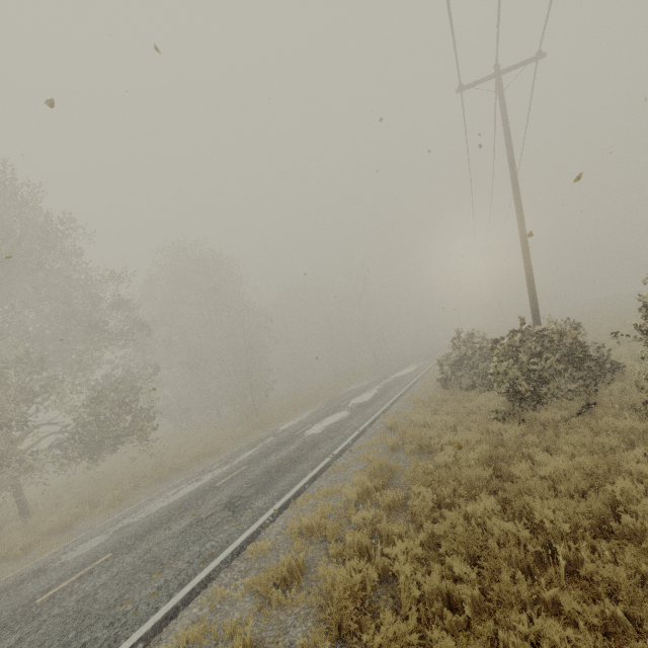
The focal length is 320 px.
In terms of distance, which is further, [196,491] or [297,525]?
[196,491]

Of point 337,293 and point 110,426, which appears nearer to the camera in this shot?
point 110,426

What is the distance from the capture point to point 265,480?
1036 centimetres

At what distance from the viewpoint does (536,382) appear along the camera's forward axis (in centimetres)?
929

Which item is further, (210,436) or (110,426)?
(210,436)

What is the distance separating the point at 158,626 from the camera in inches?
207

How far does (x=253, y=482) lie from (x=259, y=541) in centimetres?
345

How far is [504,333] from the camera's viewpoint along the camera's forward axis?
33.6m

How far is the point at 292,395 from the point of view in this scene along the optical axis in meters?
34.4

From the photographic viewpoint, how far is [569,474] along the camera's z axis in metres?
5.74

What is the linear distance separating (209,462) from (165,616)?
38.4 ft

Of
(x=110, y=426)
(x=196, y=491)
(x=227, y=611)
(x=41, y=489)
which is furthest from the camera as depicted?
(x=41, y=489)

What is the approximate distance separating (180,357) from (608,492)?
112 feet

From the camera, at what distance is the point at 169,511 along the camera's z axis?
995 cm

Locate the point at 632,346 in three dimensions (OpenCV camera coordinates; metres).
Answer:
(13.36, 0.99, 14.04)

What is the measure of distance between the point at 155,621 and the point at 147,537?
3.77 meters

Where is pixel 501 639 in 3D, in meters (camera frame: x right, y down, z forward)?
(1.95, 3.47, 3.56)

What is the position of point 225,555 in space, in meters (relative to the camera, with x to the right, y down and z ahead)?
(-2.05, 4.80, 6.72)

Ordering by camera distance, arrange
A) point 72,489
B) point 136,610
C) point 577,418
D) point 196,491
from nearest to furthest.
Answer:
point 136,610, point 577,418, point 196,491, point 72,489

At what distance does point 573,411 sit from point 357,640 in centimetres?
820

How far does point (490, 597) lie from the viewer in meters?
4.35

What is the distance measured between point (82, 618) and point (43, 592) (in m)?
2.34
